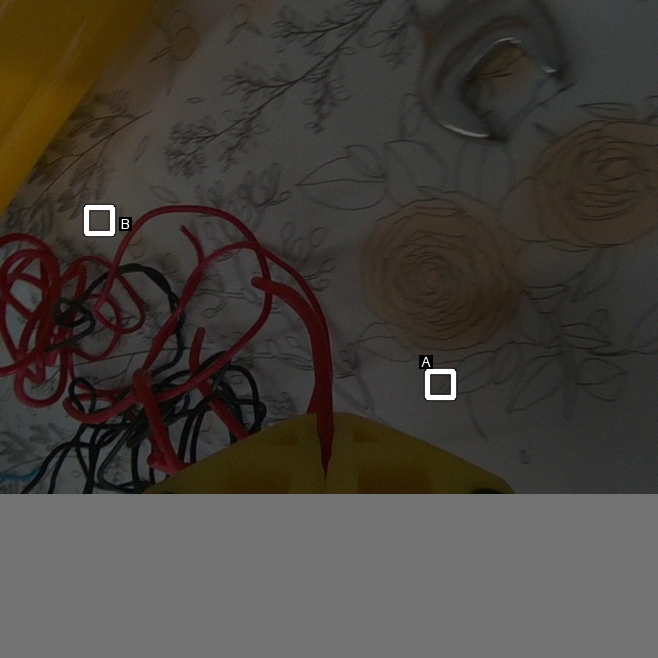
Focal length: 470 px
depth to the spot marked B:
17.3 centimeters
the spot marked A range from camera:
11.8 centimeters
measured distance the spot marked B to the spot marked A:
13.4 centimeters
